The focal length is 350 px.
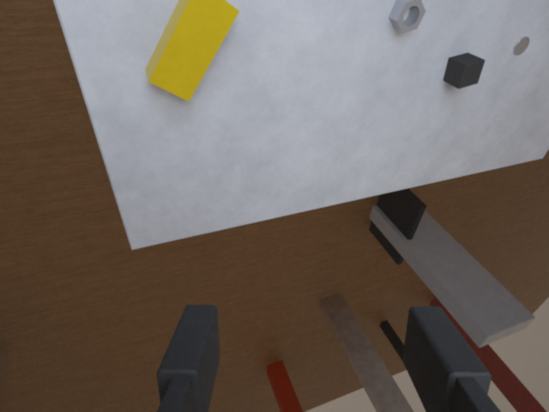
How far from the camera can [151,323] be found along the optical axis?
2.10m

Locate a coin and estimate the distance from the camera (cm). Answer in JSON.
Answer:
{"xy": [521, 45], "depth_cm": 50.0}

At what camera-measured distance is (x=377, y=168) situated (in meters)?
0.56

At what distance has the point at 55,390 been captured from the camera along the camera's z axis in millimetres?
2172

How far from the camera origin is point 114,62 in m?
0.33

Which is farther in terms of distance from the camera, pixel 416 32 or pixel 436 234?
pixel 436 234

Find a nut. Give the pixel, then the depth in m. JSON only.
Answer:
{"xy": [410, 19], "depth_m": 0.406}

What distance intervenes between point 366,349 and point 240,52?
2.37 m

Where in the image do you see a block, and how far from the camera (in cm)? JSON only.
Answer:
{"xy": [190, 45], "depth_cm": 31.4}

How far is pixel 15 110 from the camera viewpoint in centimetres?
114.9

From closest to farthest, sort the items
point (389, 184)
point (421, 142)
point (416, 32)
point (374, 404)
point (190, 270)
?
point (416, 32)
point (421, 142)
point (389, 184)
point (190, 270)
point (374, 404)

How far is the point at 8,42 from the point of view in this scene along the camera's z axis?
40.65 inches

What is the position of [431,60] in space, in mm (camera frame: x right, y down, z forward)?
(204, -190, 462)

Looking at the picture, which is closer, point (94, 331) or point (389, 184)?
point (389, 184)

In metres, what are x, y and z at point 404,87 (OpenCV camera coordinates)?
(0.174, -0.159, 0.473)

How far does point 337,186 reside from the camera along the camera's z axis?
549 mm

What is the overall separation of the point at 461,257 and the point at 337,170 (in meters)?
1.65

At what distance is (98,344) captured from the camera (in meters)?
2.05

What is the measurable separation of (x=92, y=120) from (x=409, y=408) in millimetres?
2371

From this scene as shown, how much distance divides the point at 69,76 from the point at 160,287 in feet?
3.85

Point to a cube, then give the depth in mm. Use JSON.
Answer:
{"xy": [463, 70], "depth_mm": 452}
